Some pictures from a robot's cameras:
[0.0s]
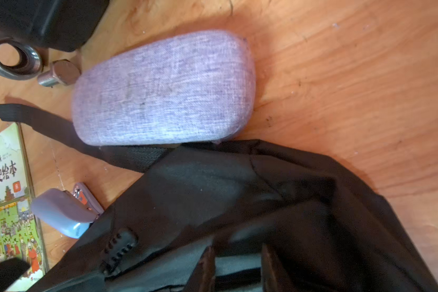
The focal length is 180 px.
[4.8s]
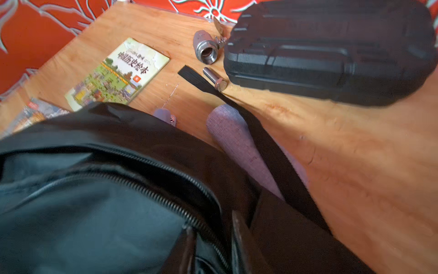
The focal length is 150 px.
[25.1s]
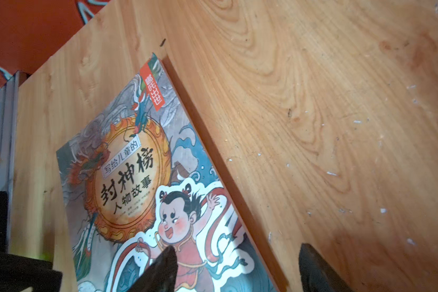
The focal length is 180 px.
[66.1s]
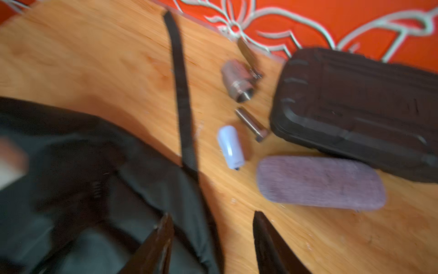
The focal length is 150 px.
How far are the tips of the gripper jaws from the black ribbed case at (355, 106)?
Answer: About 8.7 inches straight-line.
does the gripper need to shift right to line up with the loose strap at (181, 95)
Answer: No.
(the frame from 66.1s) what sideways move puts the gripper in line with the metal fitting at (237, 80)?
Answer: Close to 1.6 inches to the right.
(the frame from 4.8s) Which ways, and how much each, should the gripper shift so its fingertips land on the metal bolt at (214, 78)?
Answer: Looks like 0.2 inches to the right, 1.7 inches up and 9.6 inches forward.
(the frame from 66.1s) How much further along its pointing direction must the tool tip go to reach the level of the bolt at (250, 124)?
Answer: 6.5 inches forward.
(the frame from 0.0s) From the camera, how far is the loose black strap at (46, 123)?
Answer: Depth: 9.0 inches.
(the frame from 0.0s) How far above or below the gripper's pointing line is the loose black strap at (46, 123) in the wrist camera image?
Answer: Should be 0.7 inches up.
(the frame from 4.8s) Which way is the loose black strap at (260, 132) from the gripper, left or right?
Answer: Going by the photo, right.
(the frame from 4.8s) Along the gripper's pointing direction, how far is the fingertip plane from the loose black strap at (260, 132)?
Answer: Approx. 4.8 inches.
